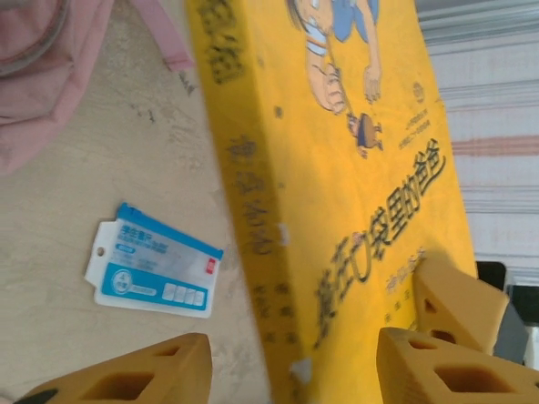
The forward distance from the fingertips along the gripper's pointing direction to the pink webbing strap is 32.2 centimetres.
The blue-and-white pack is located 27.6 centimetres from the end effector's fingertips.
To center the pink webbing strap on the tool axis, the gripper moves 12.4 centimetres left and 8.3 centimetres up.
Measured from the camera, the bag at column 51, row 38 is 20.1 centimetres away.
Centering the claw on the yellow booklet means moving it 0.9 centimetres right and 5.5 centimetres up.
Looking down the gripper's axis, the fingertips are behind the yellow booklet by 2.9 centimetres.
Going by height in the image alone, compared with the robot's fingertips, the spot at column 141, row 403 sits lower.
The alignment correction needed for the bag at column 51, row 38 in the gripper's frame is 13.8 centimetres left and 7.5 centimetres up.
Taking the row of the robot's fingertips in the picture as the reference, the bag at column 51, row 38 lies above it.
